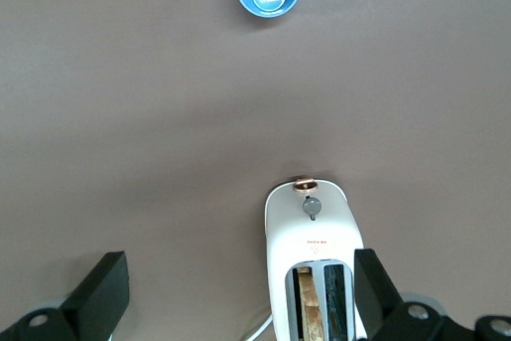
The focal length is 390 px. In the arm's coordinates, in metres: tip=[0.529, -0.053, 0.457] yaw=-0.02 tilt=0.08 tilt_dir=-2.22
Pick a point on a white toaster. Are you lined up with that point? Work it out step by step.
White toaster: pixel (308, 259)
Where the gripper would land: (270, 102)
Offset right in the image ≈ 0.049 m
Offset up in the image ≈ -0.173 m
Image right, in the arm's axes = (cos(yaw), sin(yaw)) = (cos(-0.02), sin(-0.02)) = (1.000, -0.020)
Image up, in the arm's axes = (-sin(yaw), cos(yaw)) = (0.020, 1.000)
Move = offset right × image right + offset up × image up = 0.049 × (1.000, -0.020) + (-0.173) × (0.020, 1.000) = (0.046, -0.174) m
Goal = tip + move = (0.529, -0.053) + (0.046, -0.174) = (0.575, -0.227) m
Distance to move = √(0.046² + (-0.174)²) = 0.180 m
Lined up (within 0.02 m)? 0.180 ≥ 0.02, so no
